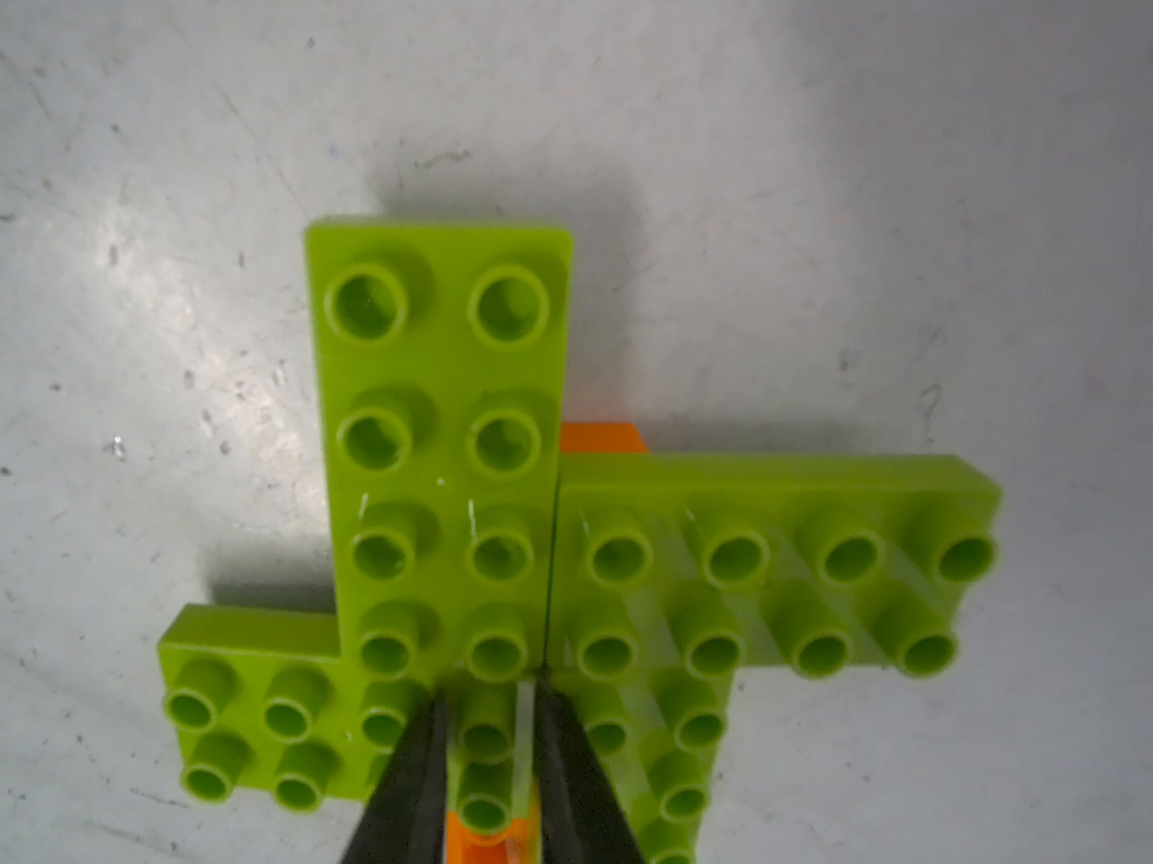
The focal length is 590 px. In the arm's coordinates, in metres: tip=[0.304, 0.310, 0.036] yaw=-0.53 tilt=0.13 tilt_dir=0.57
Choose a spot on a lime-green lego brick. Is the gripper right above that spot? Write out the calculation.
Lime-green lego brick: pixel (437, 305)
Where the gripper would land: (499, 735)
Offset right in the picture ≈ -0.008 m
Offset up in the picture ≈ 0.066 m
Picture right, in the arm's axes = (cos(yaw), sin(yaw)) = (cos(-0.53), sin(-0.53)) = (0.863, -0.506)
Picture up, in the arm's axes = (-sin(yaw), cos(yaw)) = (0.506, 0.863)
Move = offset right × picture right + offset up × picture up = -0.008 × (0.863, -0.506) + 0.066 × (0.506, 0.863) = (0.026, 0.061) m
Target = tip + move = (0.304, 0.310) + (0.026, 0.061) = (0.330, 0.371) m
Length of the move = √(0.026² + 0.061²) = 0.066 m
Lined up (within 0.02 m)? 0.066 ≥ 0.02, so no
